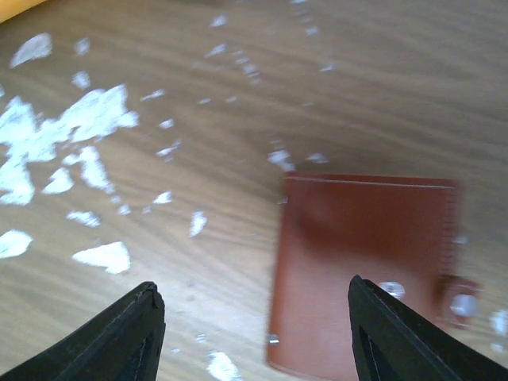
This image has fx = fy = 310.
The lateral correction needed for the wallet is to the right.
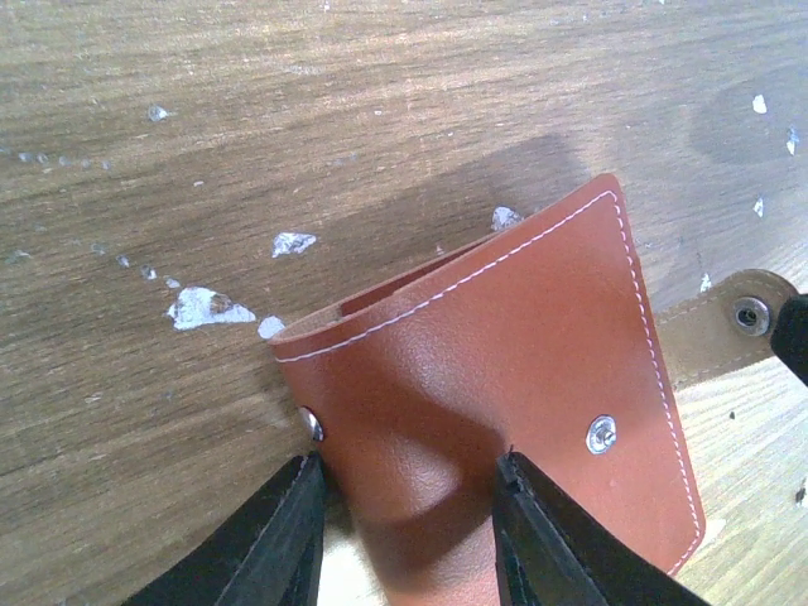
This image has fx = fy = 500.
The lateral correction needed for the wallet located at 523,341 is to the right.
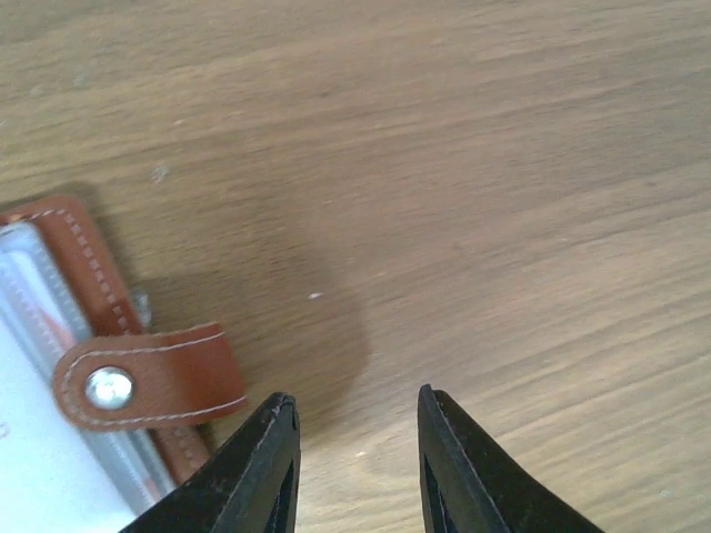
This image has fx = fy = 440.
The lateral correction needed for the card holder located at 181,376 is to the left.
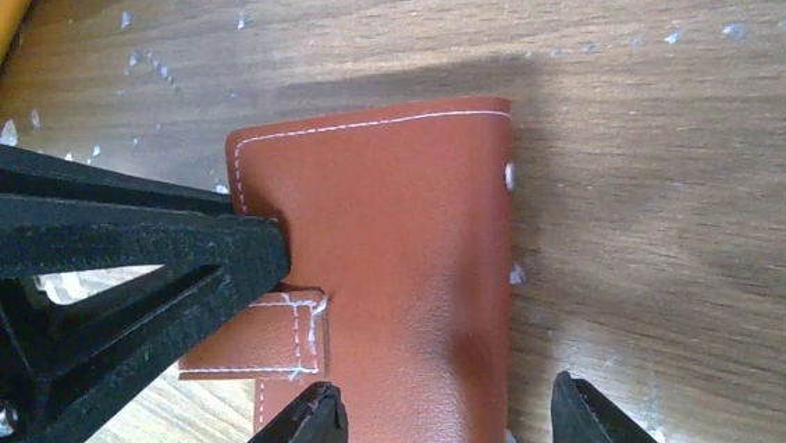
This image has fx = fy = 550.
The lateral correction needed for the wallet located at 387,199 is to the left.
